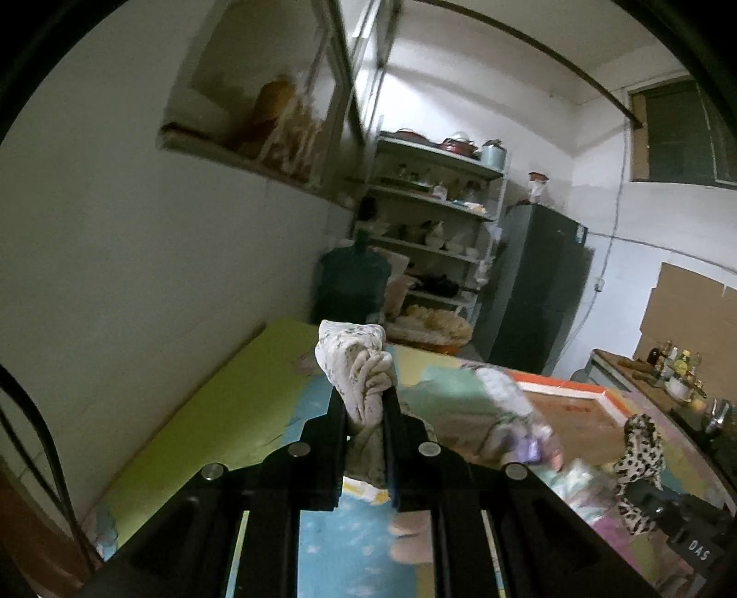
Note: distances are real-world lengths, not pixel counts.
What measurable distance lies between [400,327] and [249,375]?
83.7 cm

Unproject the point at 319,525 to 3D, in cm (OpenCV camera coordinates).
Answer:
(-3.6, 15.8, 17.5)

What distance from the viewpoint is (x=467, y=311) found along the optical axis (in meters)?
2.134

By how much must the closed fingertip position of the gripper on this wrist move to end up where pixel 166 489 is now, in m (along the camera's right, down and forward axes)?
(-0.163, 0.103, 0.026)

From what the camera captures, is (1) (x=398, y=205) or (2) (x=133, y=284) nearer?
(2) (x=133, y=284)

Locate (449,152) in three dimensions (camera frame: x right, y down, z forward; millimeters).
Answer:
(606, -1221, 1720)

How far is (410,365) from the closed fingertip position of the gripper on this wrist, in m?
0.343

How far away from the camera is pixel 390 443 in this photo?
0.082 metres

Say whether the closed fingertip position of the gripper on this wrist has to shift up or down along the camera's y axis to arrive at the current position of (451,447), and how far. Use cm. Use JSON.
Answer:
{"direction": "down", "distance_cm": 9.5}

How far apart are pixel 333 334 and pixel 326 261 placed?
3.090 ft

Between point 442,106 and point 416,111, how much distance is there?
9.99 inches

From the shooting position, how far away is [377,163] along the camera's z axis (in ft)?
6.731

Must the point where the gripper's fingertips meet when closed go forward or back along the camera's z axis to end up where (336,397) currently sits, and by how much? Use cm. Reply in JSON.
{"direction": "back", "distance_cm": 2.1}

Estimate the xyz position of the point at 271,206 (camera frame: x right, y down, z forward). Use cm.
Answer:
(-16.1, -19.4, 43.1)

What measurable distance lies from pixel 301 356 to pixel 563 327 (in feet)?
7.613

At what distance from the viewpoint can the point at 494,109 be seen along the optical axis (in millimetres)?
1838

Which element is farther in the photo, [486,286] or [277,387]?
[486,286]

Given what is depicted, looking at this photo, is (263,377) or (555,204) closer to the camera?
(263,377)

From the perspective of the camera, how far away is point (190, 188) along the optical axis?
0.688 ft

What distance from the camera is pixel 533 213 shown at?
1.624 m

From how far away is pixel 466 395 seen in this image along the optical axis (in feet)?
0.903

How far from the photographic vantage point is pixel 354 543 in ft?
0.541

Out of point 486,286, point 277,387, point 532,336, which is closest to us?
point 277,387

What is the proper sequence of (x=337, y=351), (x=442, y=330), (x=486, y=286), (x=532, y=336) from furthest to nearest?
(x=486, y=286)
(x=532, y=336)
(x=442, y=330)
(x=337, y=351)

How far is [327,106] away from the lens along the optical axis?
2.885 feet

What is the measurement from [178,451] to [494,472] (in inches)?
10.23

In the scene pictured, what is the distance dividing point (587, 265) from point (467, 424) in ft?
7.825
